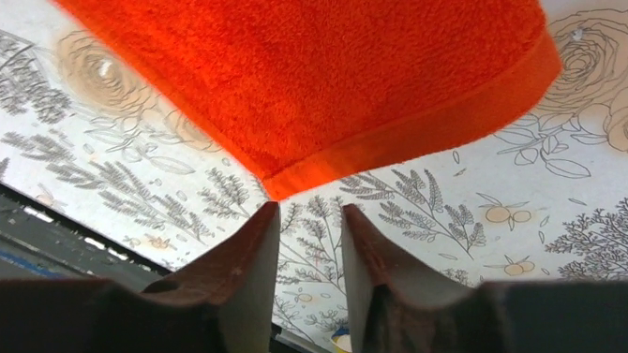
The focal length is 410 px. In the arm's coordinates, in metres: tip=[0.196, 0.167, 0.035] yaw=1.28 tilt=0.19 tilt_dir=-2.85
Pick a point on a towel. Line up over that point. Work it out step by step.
Towel: at (345, 47)
Where the gripper would land: (315, 168)
Gap right in the image ≈ 0.010 m
Gap up in the image ≈ 0.052 m
Image right, in the arm's axes = (cos(yaw), sin(yaw)) = (cos(1.28), sin(1.28)) = (0.287, 0.958)
Image up, in the arm's axes = (-sin(yaw), cos(yaw)) = (-0.958, 0.287)
Move = gap right × image right + gap up × image up = 0.010 × (0.287, 0.958) + 0.052 × (-0.958, 0.287) = (-0.047, 0.025) m
New position = tip + move = (0.196, 0.167) + (-0.047, 0.025) = (0.149, 0.192) m
Length of the move = √((-0.047)² + 0.025²) = 0.053 m
Lined up before the move (within 0.02 m)? 0.053 ≥ 0.02, so no
